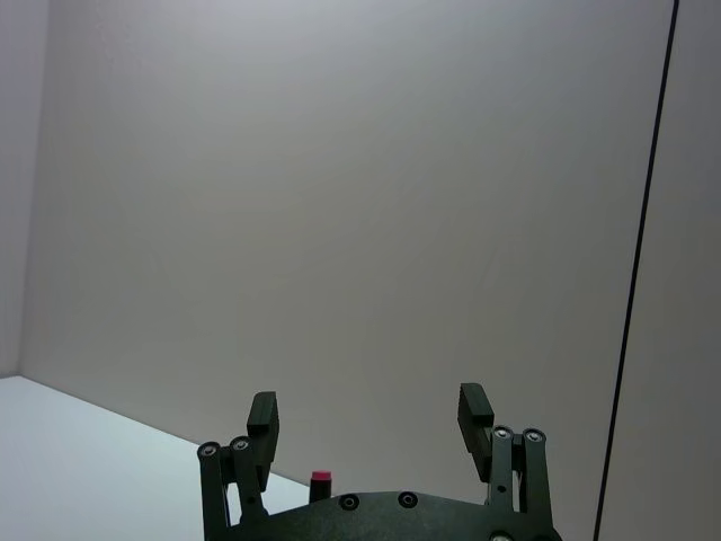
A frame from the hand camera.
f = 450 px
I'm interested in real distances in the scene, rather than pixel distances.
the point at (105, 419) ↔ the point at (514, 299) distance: 61.3 centimeters
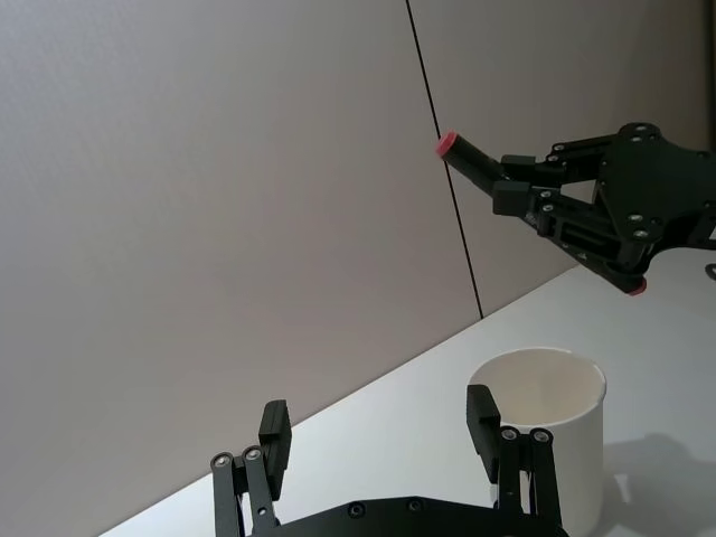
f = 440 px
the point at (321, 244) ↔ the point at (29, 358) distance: 29.0 centimeters
